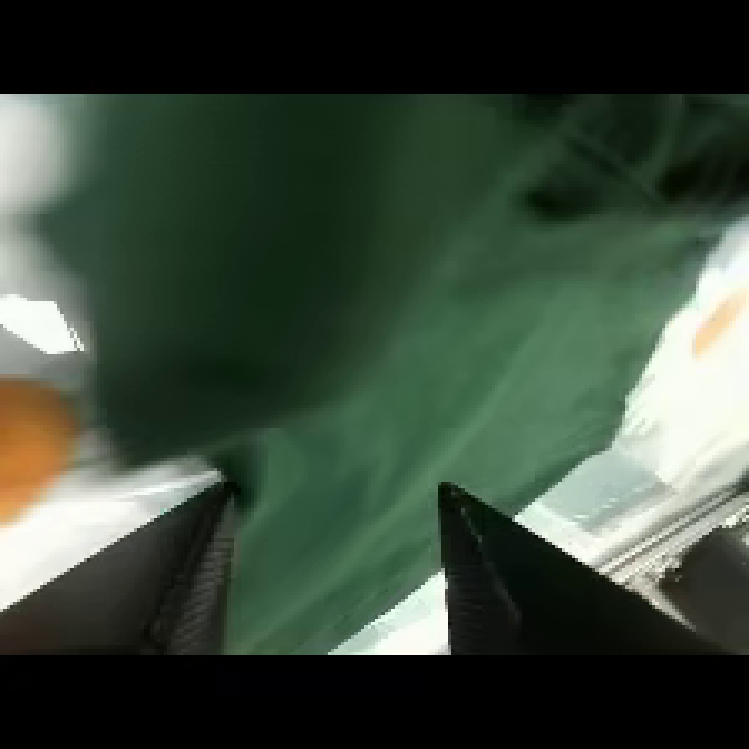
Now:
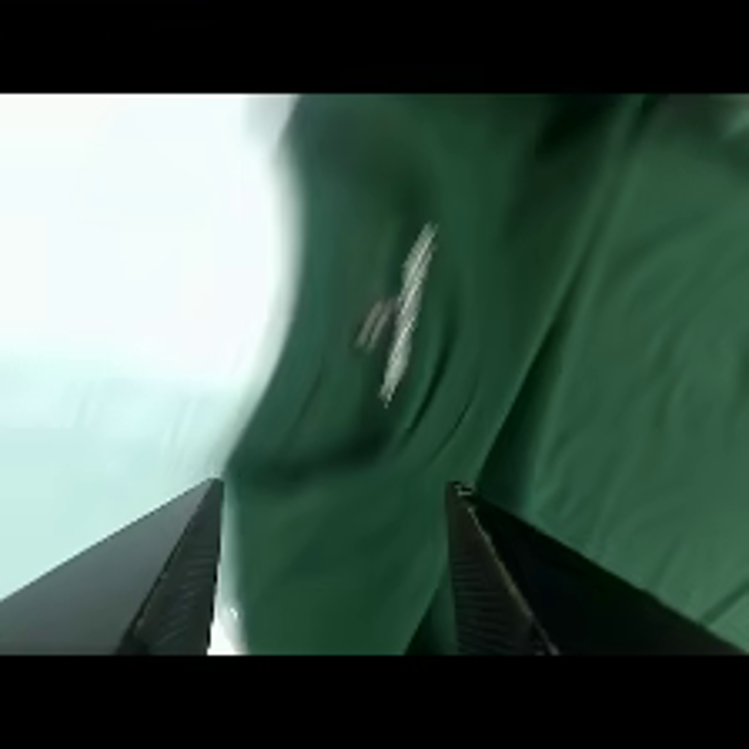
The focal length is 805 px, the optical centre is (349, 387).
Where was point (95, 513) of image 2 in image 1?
out of view
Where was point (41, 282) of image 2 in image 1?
out of view
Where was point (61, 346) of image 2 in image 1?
out of view
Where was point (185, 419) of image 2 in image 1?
out of view
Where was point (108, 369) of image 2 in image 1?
out of view
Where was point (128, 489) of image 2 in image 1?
out of view
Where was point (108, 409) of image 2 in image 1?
out of view
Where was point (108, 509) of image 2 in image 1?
out of view
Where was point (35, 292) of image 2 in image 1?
out of view
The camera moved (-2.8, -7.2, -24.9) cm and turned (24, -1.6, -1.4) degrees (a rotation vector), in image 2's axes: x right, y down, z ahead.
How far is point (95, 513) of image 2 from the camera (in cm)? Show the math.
Same point in image 1: out of view, so can't triangulate
Estimated depth ≈ 27.4 cm
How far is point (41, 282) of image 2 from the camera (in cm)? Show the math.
Same point in image 1: out of view, so can't triangulate
Estimated depth ≈ 24.4 cm
